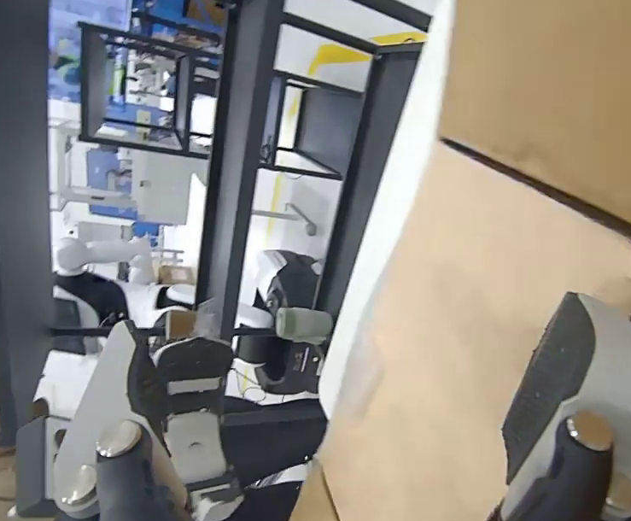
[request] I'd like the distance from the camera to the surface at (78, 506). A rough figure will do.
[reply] 0.08 meters
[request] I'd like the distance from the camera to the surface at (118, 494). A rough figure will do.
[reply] 0.07 meters
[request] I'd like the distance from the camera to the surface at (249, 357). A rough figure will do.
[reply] 1.33 meters
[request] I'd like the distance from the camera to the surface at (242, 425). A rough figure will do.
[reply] 0.82 meters
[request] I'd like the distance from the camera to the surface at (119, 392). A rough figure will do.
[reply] 0.09 meters
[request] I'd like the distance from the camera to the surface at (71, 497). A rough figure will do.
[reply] 0.08 meters
